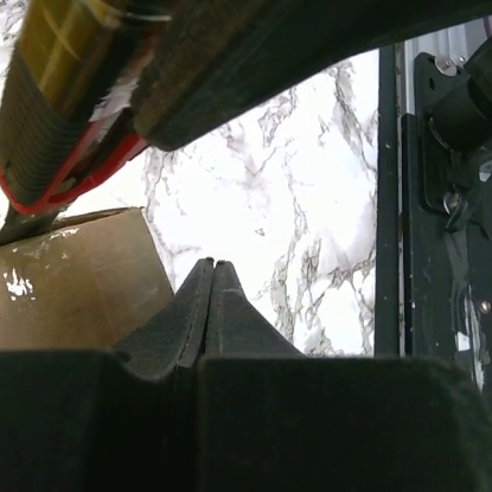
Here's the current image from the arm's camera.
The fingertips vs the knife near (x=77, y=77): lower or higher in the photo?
Lower.

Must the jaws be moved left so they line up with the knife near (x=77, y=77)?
Yes.

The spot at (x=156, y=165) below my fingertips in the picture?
No.

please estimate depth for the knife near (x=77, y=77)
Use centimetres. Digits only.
5.9

